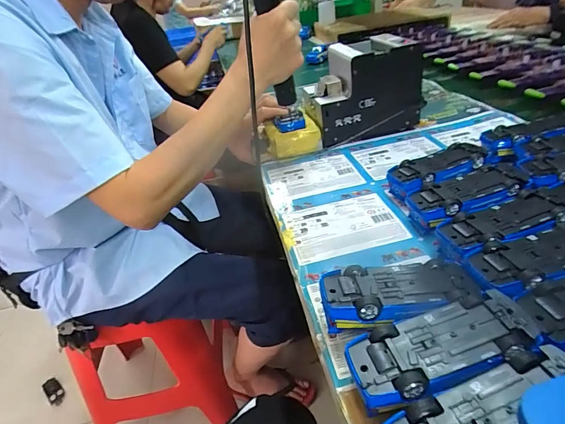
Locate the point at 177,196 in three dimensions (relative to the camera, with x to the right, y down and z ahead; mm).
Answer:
(-149, -22, 522)

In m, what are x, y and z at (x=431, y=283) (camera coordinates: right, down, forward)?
(0.127, 0.061, 0.313)

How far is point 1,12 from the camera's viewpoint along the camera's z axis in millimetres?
452

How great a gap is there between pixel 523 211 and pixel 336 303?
0.716 feet

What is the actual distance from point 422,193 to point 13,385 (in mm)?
1369

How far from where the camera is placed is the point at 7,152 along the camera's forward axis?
18.83 inches

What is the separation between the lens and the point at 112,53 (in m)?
0.71

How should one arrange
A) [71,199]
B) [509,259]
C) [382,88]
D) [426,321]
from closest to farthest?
[426,321]
[509,259]
[71,199]
[382,88]

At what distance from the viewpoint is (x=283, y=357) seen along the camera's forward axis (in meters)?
1.14

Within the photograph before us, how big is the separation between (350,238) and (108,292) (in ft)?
1.48

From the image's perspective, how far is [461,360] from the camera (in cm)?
24.8

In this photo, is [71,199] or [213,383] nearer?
[71,199]

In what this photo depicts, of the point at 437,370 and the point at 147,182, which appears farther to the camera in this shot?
the point at 147,182

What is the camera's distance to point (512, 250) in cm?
32.5

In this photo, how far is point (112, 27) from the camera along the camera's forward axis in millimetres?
695

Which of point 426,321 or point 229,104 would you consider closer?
point 426,321

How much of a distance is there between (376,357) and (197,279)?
1.522 feet

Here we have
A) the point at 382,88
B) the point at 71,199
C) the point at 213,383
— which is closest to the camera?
the point at 71,199

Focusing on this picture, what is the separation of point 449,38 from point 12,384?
176.8 cm

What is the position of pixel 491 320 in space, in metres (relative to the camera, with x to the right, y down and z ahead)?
(0.151, 0.078, 0.265)

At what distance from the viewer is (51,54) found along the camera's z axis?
1.622 ft

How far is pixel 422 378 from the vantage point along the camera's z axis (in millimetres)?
243

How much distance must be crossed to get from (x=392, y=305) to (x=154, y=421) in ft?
3.23
